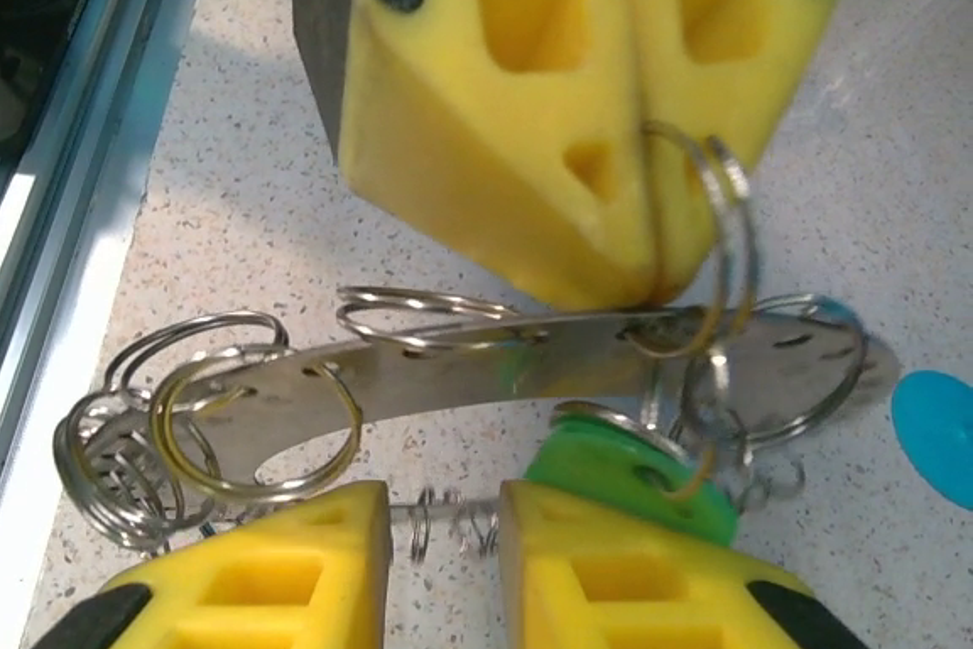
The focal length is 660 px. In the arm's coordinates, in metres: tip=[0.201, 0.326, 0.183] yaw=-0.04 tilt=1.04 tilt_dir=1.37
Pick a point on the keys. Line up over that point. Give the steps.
Keys: pixel (617, 470)
Going straight down, the gripper lands at: (316, 614)
Gap right in the image: about 0.019 m
Gap up in the image: about 0.003 m
Image right, in the arm's axes = (cos(yaw), sin(yaw)) = (cos(-0.04), sin(-0.04)) = (0.999, -0.040)
Image up, in the arm's axes = (-sin(yaw), cos(yaw)) = (0.040, 0.999)
Move = gap right * image right + gap up * image up = 0.019 * (0.999, -0.040) + 0.003 * (0.040, 0.999) = (0.019, 0.002) m
Target = tip + move = (0.201, 0.326) + (0.019, 0.002) = (0.220, 0.328) m
Distance to move = sqrt(0.019^2 + 0.002^2) = 0.019 m
Lined up already (within 0.02 m)? 0.019 < 0.02, so yes
